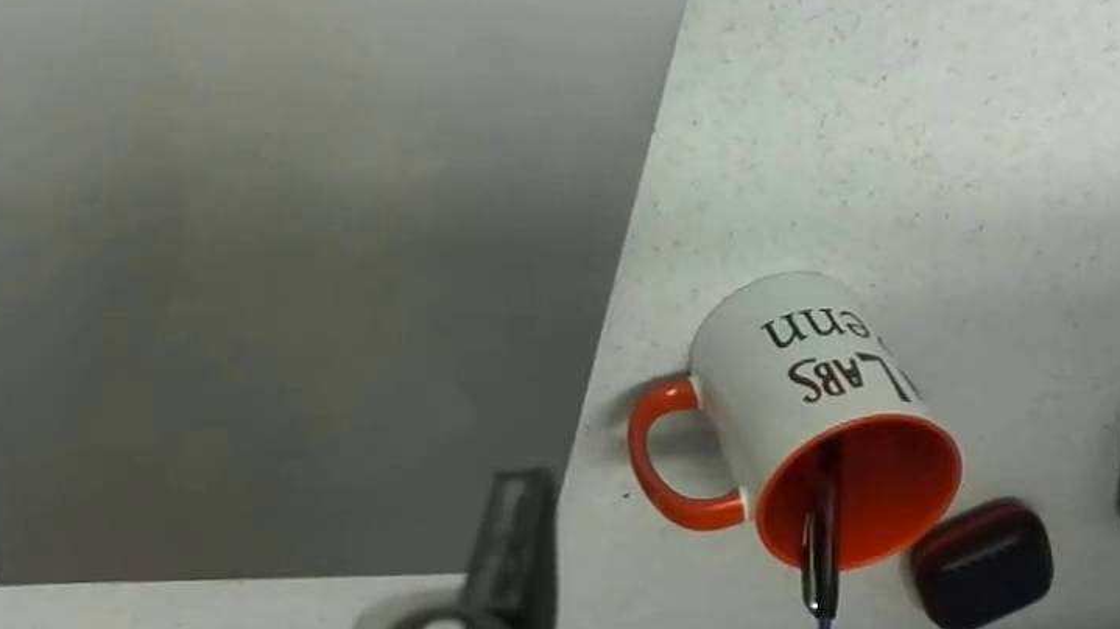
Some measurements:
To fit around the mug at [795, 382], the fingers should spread 0.107 m.
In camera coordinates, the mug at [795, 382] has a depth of 0.445 m.
